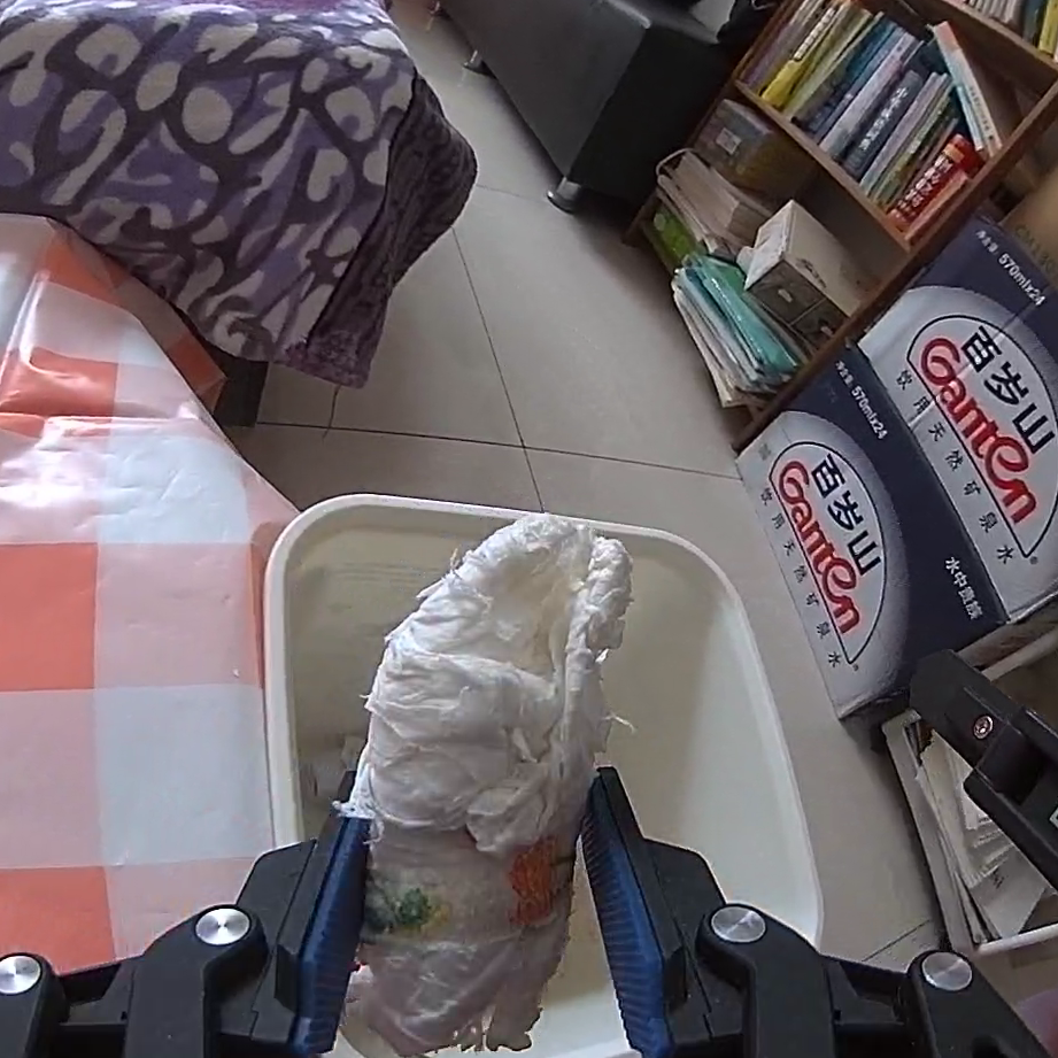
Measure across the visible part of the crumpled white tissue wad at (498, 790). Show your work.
Real size: about 3.5 cm
Edge pixels: (358, 765), (584, 806)
Apparent size = sqrt((584 - 358)^2 + (806 - 765)^2) = 230 px
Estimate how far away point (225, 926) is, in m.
0.07
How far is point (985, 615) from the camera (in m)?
0.55
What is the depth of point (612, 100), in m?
0.84
